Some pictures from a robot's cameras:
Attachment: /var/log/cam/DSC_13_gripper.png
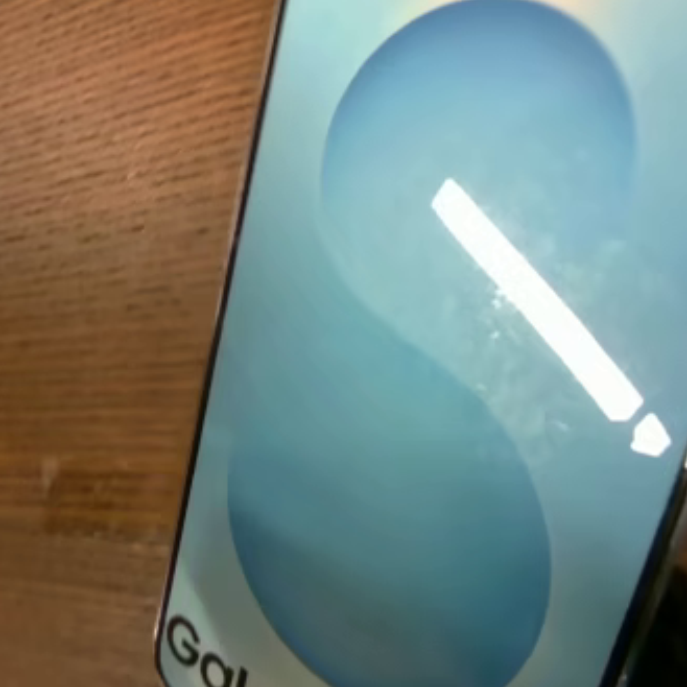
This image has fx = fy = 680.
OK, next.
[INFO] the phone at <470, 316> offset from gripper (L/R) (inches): 1 right
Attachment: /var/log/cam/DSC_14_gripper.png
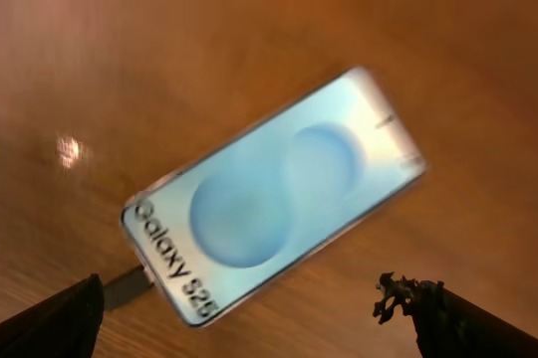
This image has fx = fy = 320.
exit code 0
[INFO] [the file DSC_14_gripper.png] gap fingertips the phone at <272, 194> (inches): 3
